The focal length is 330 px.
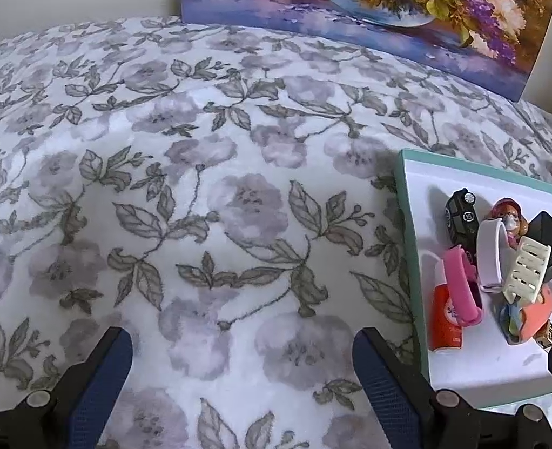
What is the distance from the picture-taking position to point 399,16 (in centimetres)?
40.1

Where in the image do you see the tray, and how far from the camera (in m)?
(412, 250), 0.246 m

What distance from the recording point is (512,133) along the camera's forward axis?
38.9 cm

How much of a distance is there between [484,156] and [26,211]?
0.52m

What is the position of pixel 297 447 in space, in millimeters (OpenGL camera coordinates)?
(18, -148, -186)

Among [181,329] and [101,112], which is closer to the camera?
[181,329]

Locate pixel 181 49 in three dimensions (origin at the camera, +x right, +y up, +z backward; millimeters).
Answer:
(-128, 254, -417)

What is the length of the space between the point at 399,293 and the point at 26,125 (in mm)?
465

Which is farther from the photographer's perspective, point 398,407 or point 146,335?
point 146,335

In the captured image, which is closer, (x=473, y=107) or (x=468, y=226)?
(x=468, y=226)

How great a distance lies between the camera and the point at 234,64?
1.300ft

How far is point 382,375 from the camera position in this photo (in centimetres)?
9.2

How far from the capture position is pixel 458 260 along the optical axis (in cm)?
22.2

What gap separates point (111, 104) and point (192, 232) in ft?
0.71

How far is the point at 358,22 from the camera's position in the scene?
0.42 m

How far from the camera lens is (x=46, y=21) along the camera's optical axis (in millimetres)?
486

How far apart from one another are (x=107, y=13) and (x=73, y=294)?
22.01 inches

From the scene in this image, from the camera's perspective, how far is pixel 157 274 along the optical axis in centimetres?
24.2
